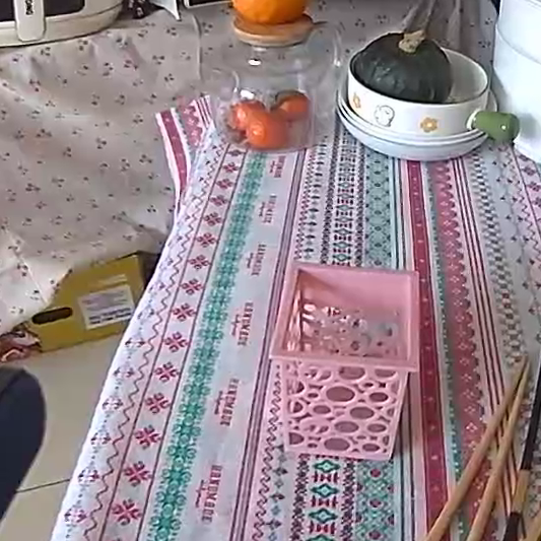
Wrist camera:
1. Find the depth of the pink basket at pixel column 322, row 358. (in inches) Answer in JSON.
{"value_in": 12.2}
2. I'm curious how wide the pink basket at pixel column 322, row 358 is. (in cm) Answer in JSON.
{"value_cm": 7.4}
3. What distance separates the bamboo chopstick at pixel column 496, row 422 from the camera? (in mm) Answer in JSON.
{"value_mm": 377}
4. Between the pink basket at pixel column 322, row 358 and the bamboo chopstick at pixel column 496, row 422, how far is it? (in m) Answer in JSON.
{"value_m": 0.151}
